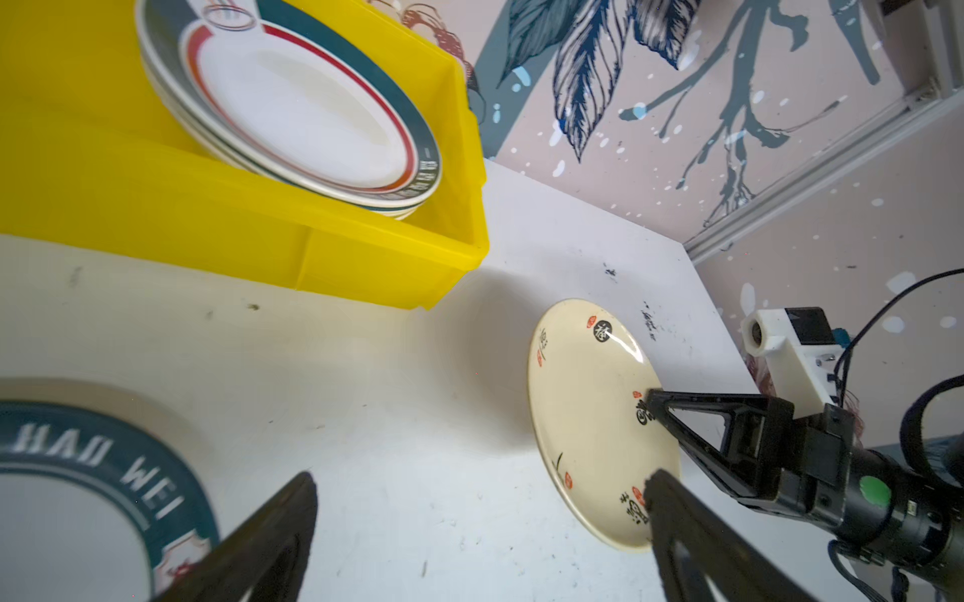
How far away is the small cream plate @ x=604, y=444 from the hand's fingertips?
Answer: Roughly 17.2 cm.
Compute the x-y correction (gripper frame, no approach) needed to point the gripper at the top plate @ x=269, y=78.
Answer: Left 15.8 cm, up 10.9 cm.
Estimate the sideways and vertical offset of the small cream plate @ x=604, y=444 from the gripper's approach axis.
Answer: Right 8.8 cm, down 10.5 cm.
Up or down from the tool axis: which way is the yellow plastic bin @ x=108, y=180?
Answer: Up.
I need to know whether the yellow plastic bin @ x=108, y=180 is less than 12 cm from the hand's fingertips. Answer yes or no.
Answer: No.
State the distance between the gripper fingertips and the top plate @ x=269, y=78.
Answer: Roughly 30.9 cm.
